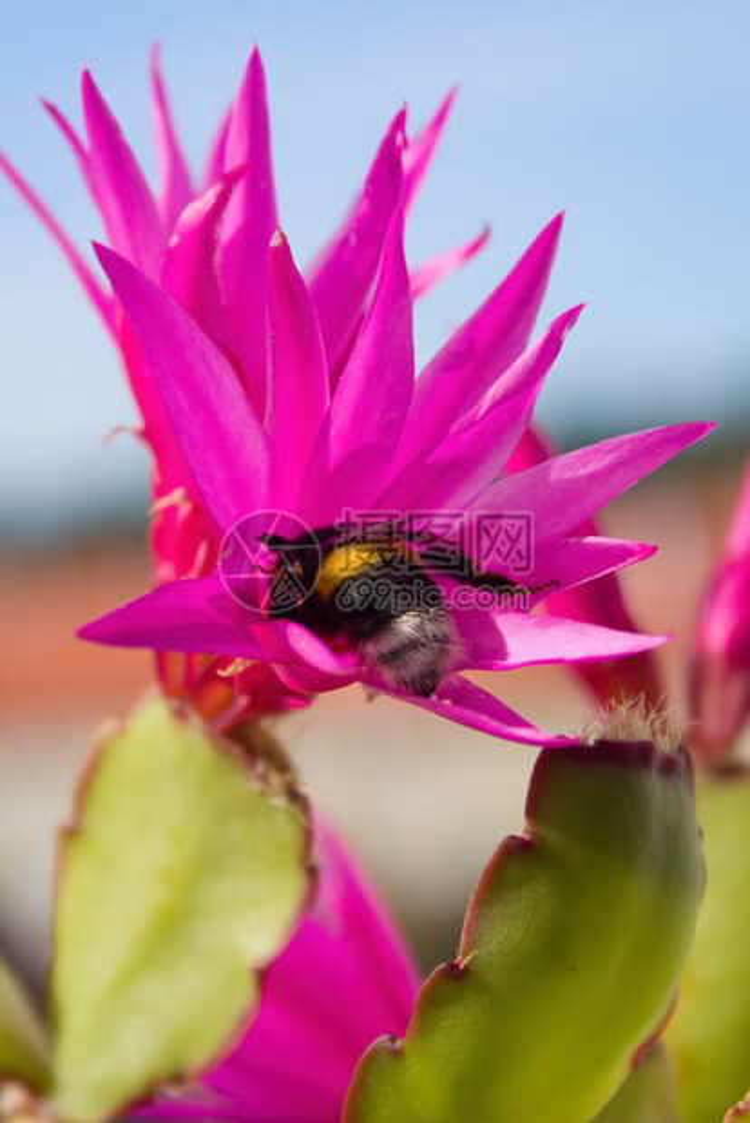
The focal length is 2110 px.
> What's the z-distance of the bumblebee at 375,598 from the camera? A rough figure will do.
6 inches
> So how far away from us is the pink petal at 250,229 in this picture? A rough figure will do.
7 inches
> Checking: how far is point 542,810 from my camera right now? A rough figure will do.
6 inches
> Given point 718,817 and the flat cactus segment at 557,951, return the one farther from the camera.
point 718,817
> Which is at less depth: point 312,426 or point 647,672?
point 312,426
